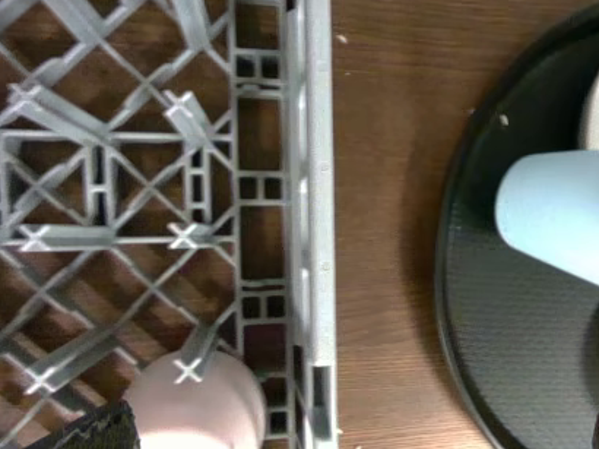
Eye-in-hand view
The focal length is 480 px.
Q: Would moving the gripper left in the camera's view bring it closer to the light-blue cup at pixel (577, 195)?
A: no
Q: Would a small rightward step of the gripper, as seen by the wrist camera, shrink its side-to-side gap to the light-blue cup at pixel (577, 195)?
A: yes
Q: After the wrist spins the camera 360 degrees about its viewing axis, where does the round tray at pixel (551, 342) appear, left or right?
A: right
